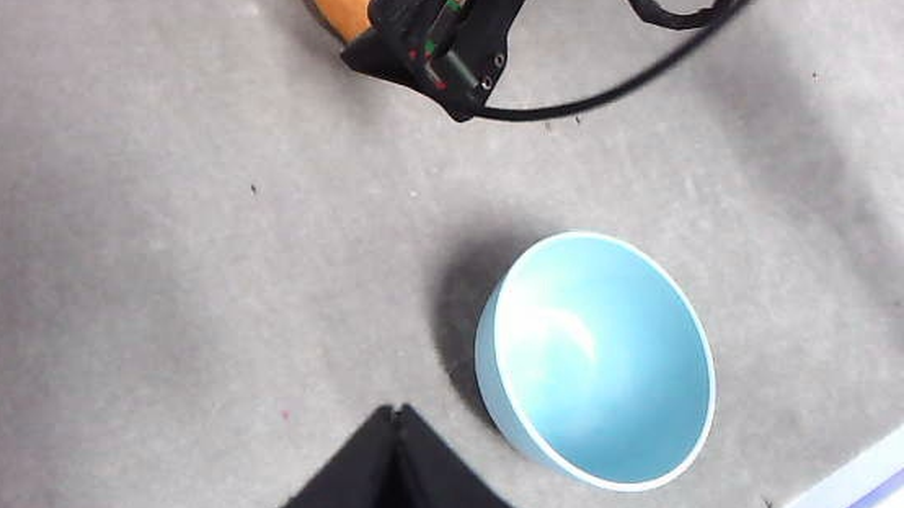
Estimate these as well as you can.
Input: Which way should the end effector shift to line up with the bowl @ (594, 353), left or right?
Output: Right.
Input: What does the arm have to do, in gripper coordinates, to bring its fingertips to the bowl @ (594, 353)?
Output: 10.6 cm to the right / 10.4 cm down / 25.1 cm forward.
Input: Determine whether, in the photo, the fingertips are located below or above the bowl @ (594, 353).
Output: Below.
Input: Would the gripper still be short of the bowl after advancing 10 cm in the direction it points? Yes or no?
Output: Yes.
